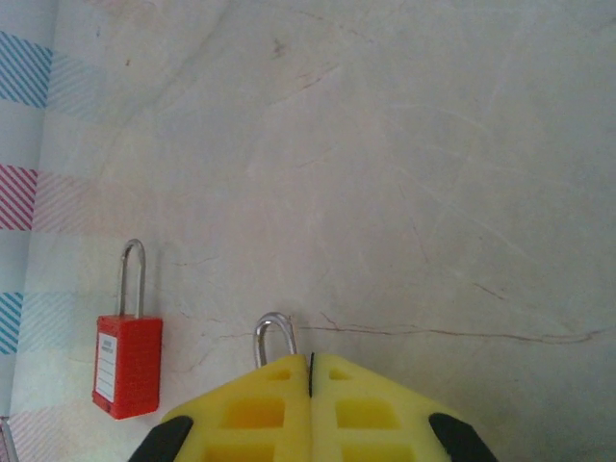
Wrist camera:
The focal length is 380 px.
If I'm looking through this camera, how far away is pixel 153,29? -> Estimated at 23.9 centimetres.
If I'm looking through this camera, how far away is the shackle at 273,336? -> Estimated at 13.0 centimetres.
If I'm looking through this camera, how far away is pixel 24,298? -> Estimated at 48.4 centimetres.
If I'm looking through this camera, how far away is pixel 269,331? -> Estimated at 13.1 centimetres.
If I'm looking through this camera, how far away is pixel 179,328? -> Estimated at 17.9 centimetres.
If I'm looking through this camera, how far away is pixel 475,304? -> Estimated at 8.3 centimetres.
